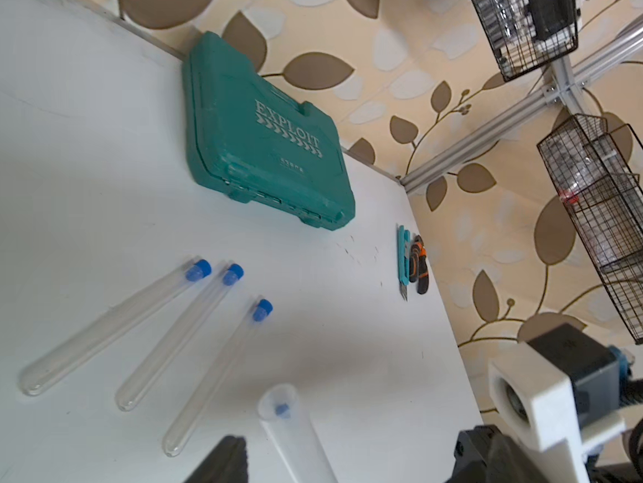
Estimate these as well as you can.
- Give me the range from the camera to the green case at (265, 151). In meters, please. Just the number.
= 0.439
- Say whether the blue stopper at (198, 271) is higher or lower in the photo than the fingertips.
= higher
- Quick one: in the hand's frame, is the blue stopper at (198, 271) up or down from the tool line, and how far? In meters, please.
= down 0.093
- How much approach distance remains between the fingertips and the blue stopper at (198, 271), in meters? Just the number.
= 0.243
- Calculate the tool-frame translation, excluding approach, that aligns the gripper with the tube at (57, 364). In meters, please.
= left 0.209, down 0.091
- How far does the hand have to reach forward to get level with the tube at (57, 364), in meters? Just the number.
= 0.127
